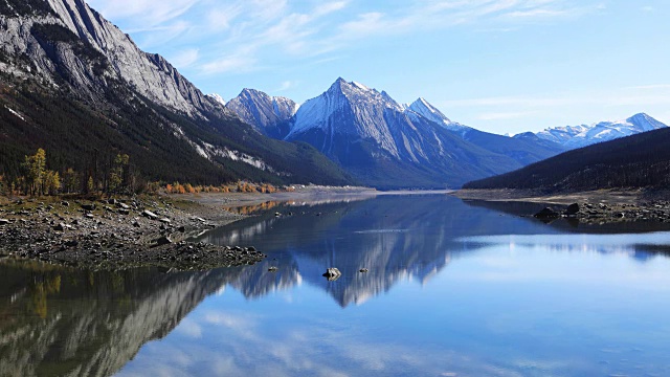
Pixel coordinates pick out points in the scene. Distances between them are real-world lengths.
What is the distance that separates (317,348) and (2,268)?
40.1 meters

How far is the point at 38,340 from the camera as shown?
31.8m

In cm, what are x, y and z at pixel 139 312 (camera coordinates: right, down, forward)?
(-1450, 921, 3900)

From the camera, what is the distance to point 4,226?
73875mm

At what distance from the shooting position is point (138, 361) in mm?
28812

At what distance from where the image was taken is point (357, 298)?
43.8 metres

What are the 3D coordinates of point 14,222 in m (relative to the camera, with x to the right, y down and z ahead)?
(-46.17, 4.90, 75.56)

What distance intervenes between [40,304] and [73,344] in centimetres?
1142

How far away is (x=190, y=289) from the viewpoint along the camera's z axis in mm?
46344

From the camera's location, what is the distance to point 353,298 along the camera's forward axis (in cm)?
4391

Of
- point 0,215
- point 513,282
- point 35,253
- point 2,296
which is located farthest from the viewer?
point 0,215

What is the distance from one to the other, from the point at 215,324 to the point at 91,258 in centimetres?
2935

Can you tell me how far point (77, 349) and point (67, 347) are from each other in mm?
791

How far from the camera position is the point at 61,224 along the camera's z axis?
75125 millimetres

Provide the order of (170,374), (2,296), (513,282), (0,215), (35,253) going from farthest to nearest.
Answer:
(0,215)
(35,253)
(513,282)
(2,296)
(170,374)

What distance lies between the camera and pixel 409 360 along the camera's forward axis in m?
28.2

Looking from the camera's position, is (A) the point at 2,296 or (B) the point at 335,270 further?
(B) the point at 335,270

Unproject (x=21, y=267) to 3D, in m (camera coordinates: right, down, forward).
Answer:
(-32.41, 8.17, 54.28)

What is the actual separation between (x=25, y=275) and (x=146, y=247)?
49.7ft

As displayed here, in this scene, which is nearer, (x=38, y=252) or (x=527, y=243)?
(x=38, y=252)

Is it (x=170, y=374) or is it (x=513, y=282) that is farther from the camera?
(x=513, y=282)

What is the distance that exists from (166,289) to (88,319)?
973 cm

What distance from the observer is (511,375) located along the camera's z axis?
84.7ft
